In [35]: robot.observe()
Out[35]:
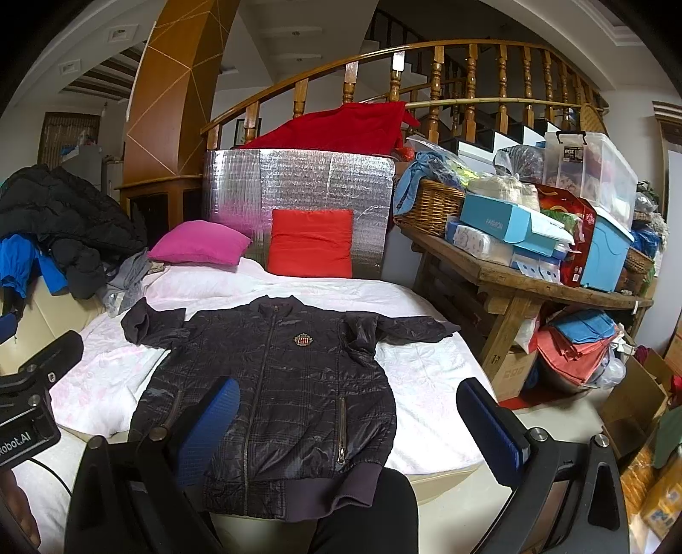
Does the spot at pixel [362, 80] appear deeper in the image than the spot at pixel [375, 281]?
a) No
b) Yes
b) Yes
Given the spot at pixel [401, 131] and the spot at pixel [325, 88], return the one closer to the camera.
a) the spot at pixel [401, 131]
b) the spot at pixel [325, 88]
a) the spot at pixel [401, 131]
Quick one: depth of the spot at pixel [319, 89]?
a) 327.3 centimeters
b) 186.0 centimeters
a) 327.3 centimeters
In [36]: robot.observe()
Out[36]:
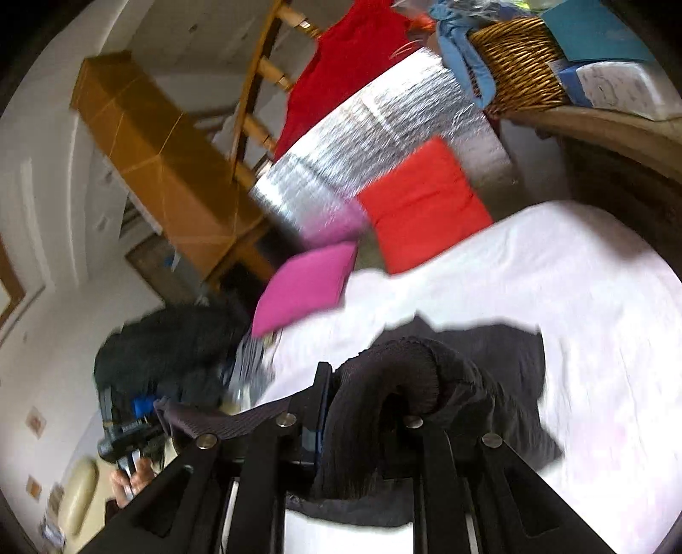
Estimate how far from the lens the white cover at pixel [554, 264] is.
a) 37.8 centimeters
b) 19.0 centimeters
a) 37.8 centimeters
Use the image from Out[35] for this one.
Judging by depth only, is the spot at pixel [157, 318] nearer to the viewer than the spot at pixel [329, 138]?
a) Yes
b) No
a) Yes
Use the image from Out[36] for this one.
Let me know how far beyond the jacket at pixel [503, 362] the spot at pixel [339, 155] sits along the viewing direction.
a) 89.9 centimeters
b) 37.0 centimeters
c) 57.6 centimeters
c) 57.6 centimeters
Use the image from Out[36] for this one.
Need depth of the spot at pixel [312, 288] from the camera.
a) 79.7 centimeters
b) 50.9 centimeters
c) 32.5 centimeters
a) 79.7 centimeters
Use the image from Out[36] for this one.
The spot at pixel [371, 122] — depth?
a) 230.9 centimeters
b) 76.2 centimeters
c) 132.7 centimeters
b) 76.2 centimeters
